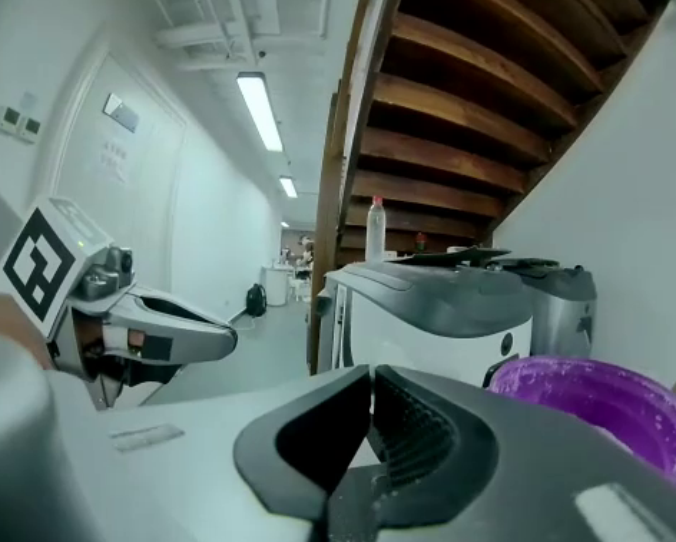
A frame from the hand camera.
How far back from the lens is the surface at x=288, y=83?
1.59 m
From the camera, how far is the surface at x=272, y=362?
2.20 m
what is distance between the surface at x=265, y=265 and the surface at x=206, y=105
3.11 m
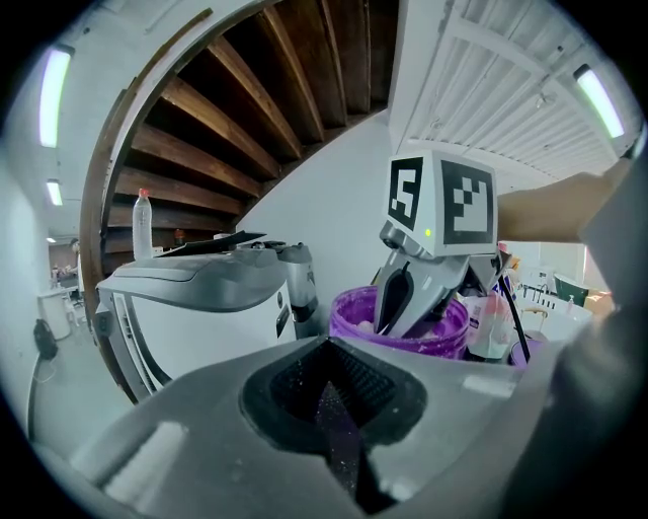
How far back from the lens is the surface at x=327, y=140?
1.22 m
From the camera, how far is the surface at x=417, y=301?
0.12 m
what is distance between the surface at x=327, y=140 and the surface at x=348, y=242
1.00 m
